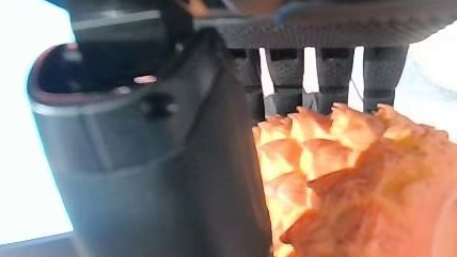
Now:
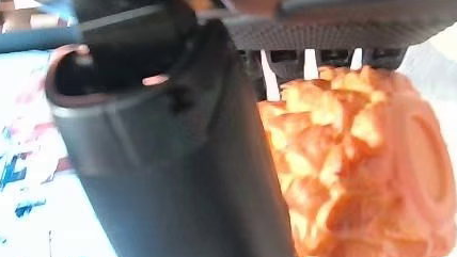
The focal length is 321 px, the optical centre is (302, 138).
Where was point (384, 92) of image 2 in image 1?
moved
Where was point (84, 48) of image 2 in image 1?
on the gripper
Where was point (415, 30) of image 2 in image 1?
on the gripper
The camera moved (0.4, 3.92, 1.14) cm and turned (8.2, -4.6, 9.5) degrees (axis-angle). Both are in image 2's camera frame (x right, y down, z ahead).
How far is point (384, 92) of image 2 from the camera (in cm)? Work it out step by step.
In image 1: it moved, so can't triangulate
Depth ≈ 10.9 cm
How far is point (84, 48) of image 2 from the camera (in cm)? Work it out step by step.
In image 1: it moves with the camera, so can't triangulate
Depth ≈ 5.1 cm
